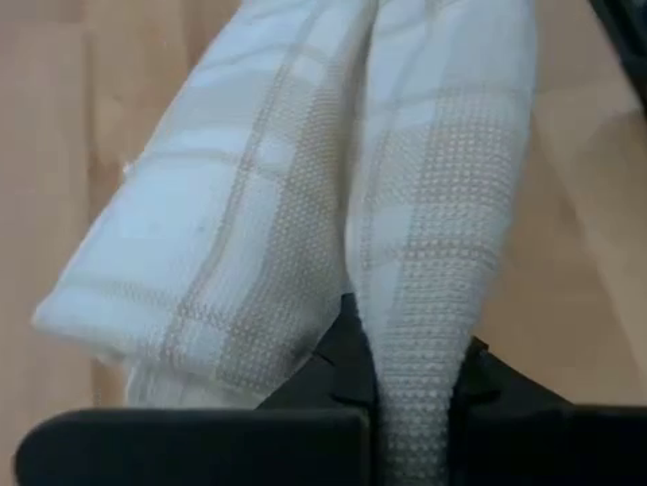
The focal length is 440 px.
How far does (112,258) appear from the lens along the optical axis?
111 millimetres

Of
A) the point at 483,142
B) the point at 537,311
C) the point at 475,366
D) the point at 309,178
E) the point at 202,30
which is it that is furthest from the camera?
the point at 202,30

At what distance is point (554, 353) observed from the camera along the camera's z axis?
153 millimetres

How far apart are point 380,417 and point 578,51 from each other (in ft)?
0.662

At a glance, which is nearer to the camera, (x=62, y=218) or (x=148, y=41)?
(x=62, y=218)

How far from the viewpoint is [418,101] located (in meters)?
0.105

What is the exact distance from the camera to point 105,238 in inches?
4.53

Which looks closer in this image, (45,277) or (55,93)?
(45,277)

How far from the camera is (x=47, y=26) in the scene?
227 mm

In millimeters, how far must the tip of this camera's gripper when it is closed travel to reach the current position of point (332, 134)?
53

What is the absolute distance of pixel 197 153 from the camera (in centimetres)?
12.1

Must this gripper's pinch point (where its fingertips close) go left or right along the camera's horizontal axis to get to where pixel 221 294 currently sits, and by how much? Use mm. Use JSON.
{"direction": "left", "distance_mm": 38}

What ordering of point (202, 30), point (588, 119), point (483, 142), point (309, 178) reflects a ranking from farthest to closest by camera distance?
1. point (202, 30)
2. point (588, 119)
3. point (309, 178)
4. point (483, 142)

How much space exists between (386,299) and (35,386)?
15.0cm

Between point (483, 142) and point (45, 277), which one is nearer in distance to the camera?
point (483, 142)

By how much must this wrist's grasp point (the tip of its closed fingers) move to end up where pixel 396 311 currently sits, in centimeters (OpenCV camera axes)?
(-0.1, -0.7, -2.6)

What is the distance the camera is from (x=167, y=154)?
124 mm

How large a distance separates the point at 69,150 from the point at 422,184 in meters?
0.175

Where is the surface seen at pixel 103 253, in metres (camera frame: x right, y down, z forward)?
(-0.056, 0.003, 0.113)

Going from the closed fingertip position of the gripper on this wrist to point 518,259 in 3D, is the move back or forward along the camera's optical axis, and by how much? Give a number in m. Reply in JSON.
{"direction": "forward", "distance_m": 0.057}

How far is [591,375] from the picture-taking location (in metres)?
0.149

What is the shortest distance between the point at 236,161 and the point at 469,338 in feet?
0.241

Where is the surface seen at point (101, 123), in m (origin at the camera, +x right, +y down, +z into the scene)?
(-0.101, -0.055, 0.203)

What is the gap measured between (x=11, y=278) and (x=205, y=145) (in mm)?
119

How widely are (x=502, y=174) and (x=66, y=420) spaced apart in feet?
0.278

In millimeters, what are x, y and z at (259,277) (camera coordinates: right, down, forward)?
(-15, 8, 104)

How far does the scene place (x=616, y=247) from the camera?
0.538 feet
